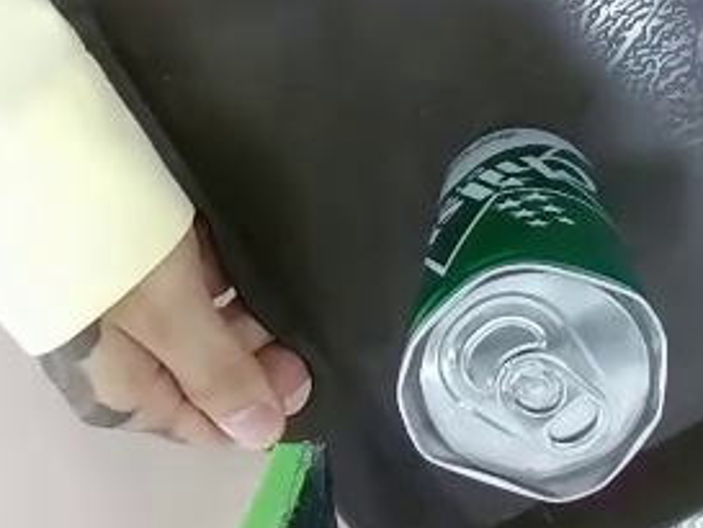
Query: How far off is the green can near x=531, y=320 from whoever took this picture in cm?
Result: approximately 16.8cm
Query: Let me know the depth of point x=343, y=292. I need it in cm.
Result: approximately 31.8cm
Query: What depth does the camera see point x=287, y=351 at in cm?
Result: approximately 31.4cm
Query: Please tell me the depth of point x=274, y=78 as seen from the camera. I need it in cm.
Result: approximately 29.5cm
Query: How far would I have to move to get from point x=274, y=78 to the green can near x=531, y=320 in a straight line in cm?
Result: approximately 15.6cm
